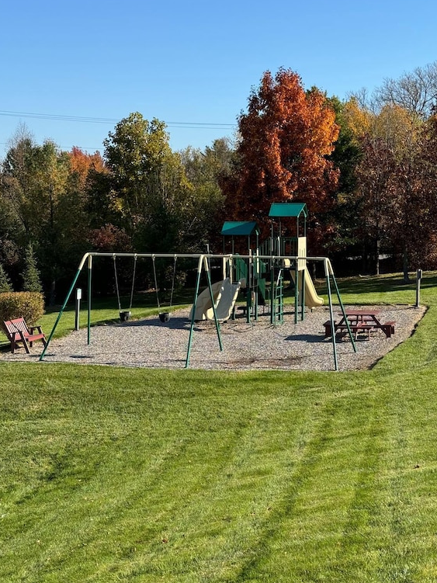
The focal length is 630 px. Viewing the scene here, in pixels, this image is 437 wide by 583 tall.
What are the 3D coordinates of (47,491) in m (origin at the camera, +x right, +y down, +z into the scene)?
(-2.13, 2.50, 7.83)

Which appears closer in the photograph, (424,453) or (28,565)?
(28,565)

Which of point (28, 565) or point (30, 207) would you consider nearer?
point (28, 565)

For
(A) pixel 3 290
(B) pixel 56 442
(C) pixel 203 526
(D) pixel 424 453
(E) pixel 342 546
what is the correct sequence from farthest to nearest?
1. (A) pixel 3 290
2. (B) pixel 56 442
3. (D) pixel 424 453
4. (C) pixel 203 526
5. (E) pixel 342 546

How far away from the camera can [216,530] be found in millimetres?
5853

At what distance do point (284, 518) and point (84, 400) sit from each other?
6095 mm

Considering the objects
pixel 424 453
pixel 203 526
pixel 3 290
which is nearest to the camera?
pixel 203 526

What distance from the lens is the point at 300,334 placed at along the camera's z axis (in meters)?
17.2

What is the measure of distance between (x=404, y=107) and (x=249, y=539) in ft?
198

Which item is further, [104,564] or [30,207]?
[30,207]

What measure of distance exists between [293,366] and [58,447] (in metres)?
5.49

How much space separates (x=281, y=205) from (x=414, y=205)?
10.9m

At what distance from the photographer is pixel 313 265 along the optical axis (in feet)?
123

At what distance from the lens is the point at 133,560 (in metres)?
5.51

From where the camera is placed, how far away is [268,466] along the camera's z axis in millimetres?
7699

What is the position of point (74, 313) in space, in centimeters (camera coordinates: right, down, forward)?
(-634, 96, 2759)

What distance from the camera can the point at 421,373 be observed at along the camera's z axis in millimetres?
11587

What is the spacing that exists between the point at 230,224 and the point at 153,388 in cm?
1118

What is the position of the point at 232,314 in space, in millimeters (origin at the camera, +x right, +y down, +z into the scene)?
(477, 794, 21349)

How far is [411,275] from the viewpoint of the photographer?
112ft

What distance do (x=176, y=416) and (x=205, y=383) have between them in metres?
1.70

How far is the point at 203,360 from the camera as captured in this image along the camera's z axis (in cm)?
1382

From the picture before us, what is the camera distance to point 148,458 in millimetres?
8512
